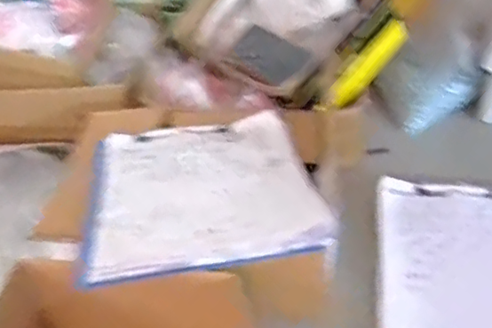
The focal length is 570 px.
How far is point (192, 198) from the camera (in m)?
0.595
